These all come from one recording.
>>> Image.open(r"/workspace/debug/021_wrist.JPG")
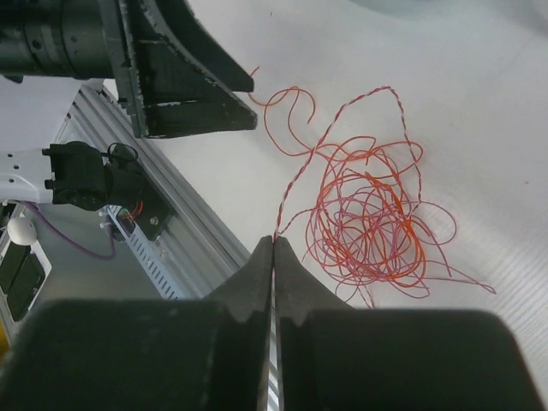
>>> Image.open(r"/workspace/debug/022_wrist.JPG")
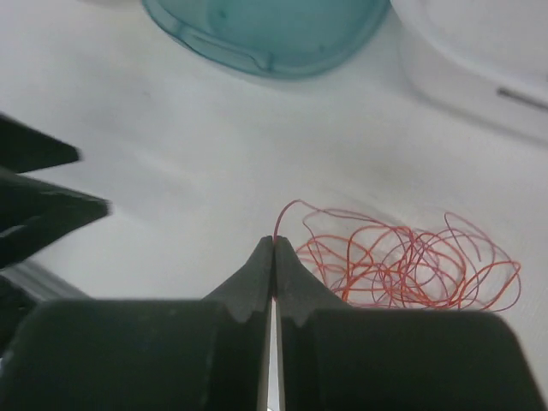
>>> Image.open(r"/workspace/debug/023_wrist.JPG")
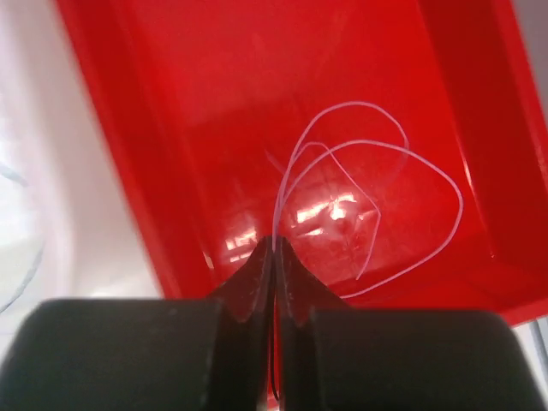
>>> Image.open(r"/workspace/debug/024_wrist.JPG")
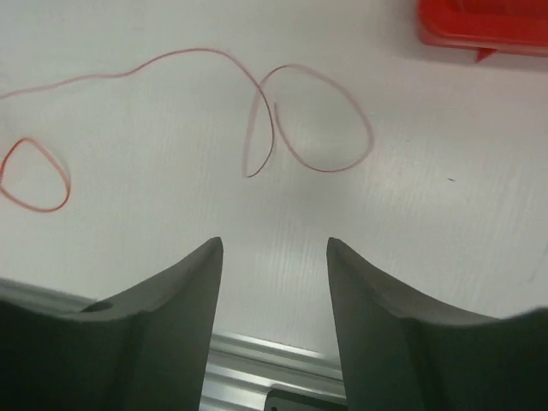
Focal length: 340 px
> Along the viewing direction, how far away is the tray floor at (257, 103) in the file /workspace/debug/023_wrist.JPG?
29.4cm.
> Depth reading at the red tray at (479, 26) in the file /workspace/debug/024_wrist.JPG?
18.9cm.
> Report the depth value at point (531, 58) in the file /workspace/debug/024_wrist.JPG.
25.7cm.
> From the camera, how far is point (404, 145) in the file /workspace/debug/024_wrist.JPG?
27.8cm.
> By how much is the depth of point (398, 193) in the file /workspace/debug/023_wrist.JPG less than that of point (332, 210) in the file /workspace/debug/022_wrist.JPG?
5.9cm.
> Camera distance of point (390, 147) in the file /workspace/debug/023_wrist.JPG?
29.8cm.
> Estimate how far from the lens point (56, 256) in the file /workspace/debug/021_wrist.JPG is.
69.7cm.
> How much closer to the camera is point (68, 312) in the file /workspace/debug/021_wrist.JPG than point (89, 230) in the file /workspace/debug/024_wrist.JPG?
30.4cm.
